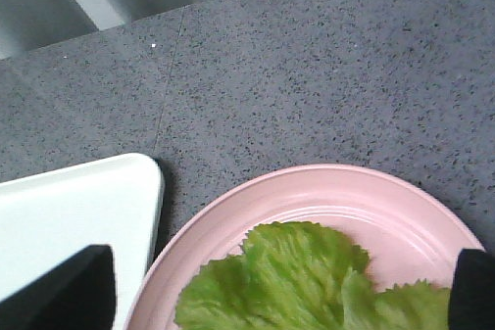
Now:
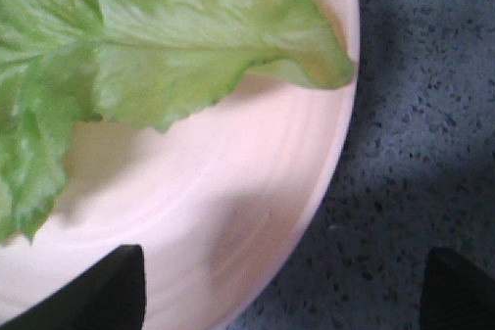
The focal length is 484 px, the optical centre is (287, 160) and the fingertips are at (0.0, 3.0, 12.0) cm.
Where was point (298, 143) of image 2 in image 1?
out of view
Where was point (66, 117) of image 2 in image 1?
out of view
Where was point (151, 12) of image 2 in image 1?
[376, 326]
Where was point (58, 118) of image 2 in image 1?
out of view
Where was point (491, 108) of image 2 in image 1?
out of view
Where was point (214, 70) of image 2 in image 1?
out of view
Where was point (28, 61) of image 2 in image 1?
out of view
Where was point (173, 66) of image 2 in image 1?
out of view
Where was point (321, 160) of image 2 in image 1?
out of view
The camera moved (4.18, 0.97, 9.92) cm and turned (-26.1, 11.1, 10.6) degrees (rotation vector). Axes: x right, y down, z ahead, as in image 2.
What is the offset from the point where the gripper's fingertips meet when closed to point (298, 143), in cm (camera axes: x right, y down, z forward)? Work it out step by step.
In image 1: out of view, so can't triangulate
Depth by eye ≈ 14.7 cm
Right of the camera = (x − centre x) × depth ÷ focal length = (298 − 287) × 14.7 ÷ 484 = 0.3 cm
Down from the camera = (y − centre y) × depth ÷ focal length = (143 − 160) × 14.7 ÷ 484 = -0.5 cm
From the fingertips = (right, down, depth) − fingertips = (0.3, -0.5, 14.7) − (0.0, 3.0, 12.0) = (0.3, -3.5, 2.7) cm
Would the fingertips close on that exact spot? no
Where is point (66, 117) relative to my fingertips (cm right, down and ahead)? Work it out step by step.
In image 1: out of view, so can't triangulate
Depth by eye ≈ 14.8 cm
Right of the camera = (x − centre x) × depth ÷ focal length = (66 − 287) × 14.8 ÷ 484 = -6.8 cm
Down from the camera = (y − centre y) × depth ÷ focal length = (117 − 160) × 14.8 ÷ 484 = -1.3 cm
From the fingertips = (right, down, depth) − fingertips = (-6.8, -1.3, 14.8) − (0.0, 3.0, 12.0) = (-6.8, -4.3, 2.8) cm
Would the fingertips close on that exact spot? no
